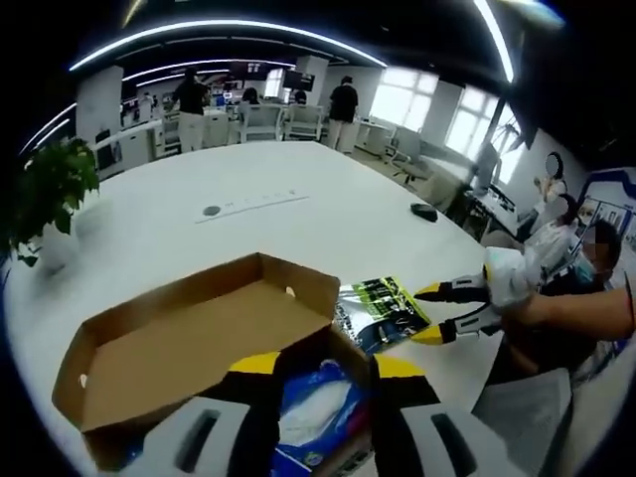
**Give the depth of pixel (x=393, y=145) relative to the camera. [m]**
3.722 m

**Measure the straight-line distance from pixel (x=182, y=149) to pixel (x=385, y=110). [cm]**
425.9 cm

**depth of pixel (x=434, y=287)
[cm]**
30.2 cm

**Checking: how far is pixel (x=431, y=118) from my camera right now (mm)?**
3247 mm

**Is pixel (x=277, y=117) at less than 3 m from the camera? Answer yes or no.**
yes

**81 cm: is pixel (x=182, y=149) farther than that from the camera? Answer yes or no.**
yes

